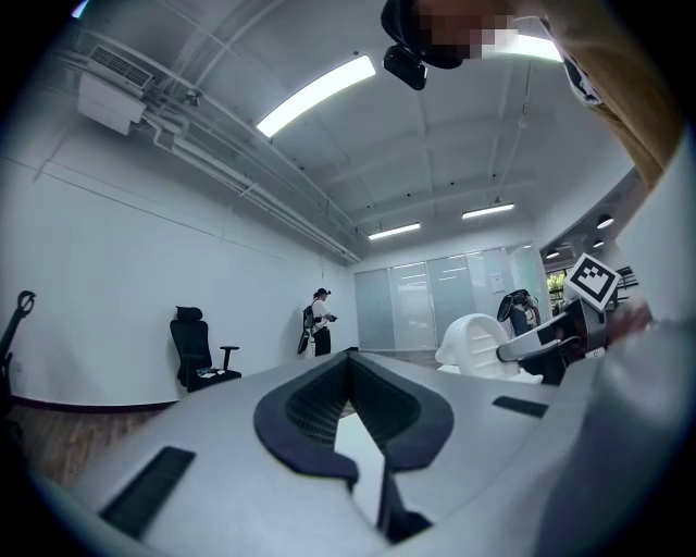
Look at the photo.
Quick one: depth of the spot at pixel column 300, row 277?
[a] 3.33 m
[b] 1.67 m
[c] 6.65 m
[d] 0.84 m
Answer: a
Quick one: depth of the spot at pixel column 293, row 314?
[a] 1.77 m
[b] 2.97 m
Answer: b
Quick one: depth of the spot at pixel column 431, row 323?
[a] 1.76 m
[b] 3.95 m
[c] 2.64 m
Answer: b
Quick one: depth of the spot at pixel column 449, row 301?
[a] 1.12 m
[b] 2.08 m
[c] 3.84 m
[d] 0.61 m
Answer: c
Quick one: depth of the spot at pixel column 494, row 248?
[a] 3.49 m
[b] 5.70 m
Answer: a
